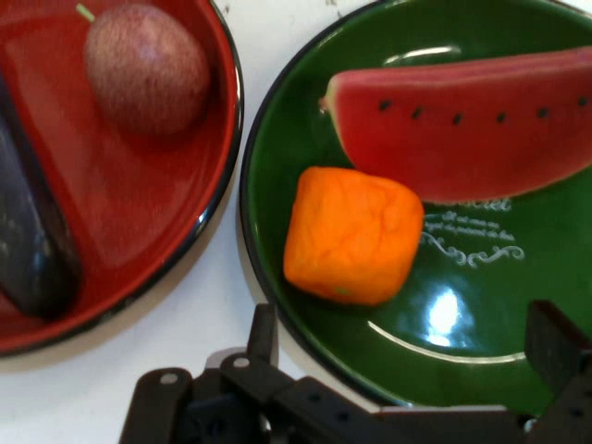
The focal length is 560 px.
The orange block is roughly 2.3in across.
